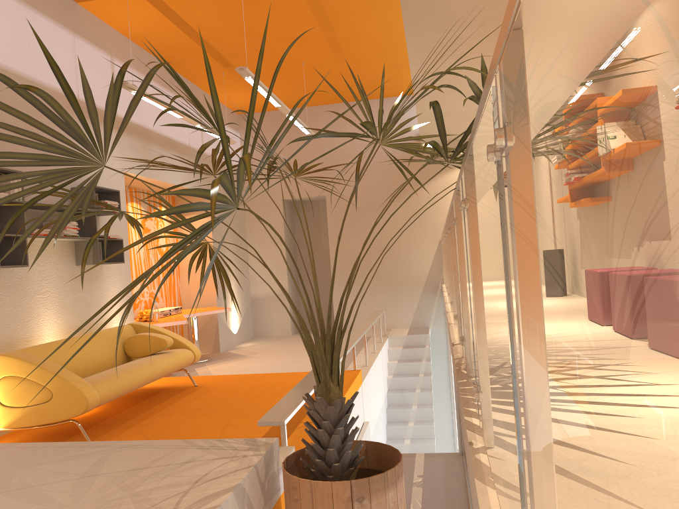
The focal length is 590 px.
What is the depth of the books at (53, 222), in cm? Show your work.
Opposite edges: (43, 223), (77, 223)
Physical size ≈ 32.2 cm
Size in the image = 77 − 43 = 34 px
Distance = focal length × physical size ÷ size in the image = 590 × 32.2 ÷ 34 = 558.8 cm
